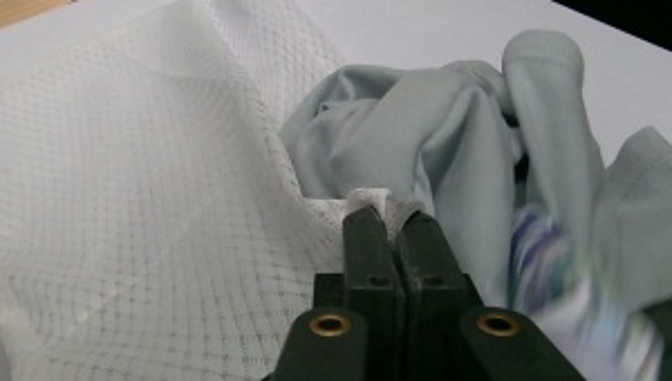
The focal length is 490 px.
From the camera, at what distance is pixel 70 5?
0.349 m

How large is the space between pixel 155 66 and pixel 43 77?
66mm

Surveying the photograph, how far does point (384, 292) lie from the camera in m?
0.076

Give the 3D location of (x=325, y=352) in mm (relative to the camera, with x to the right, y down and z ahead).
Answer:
(-1, 22, 63)

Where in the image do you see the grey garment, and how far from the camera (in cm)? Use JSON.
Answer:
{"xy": [444, 142], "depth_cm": 12.1}

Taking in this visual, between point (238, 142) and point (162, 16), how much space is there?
141 millimetres

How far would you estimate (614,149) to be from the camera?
10.89 inches

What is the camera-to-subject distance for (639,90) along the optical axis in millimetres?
312

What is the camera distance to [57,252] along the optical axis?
21.6 cm

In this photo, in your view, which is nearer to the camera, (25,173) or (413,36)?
(25,173)

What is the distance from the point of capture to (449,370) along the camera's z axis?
0.237 feet

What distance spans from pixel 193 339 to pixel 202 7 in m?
0.243

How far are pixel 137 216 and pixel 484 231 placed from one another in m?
0.178

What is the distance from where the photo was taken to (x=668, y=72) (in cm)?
32.5

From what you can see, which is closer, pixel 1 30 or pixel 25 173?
pixel 25 173

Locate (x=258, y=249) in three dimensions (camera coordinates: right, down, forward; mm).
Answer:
(-33, 26, 209)

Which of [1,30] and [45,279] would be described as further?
[1,30]

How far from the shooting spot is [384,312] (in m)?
0.076
